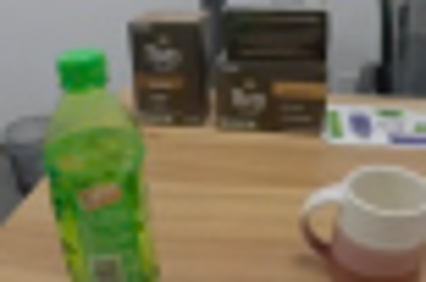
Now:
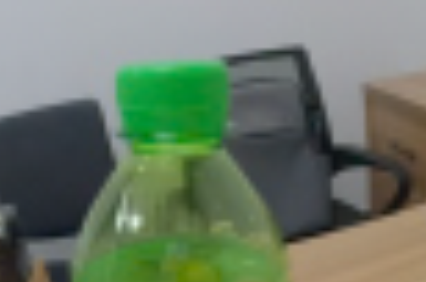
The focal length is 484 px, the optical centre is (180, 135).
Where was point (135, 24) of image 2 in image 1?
out of view
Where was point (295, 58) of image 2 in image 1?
out of view
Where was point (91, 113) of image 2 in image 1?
out of view
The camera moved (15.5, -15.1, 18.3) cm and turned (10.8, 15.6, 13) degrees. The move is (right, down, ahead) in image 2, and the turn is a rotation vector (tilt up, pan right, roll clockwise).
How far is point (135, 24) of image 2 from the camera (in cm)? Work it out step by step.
In image 1: out of view, so can't triangulate
Depth by eye ≈ 160.6 cm
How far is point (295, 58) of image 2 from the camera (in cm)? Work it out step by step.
In image 1: out of view, so can't triangulate
Depth by eye ≈ 136.3 cm
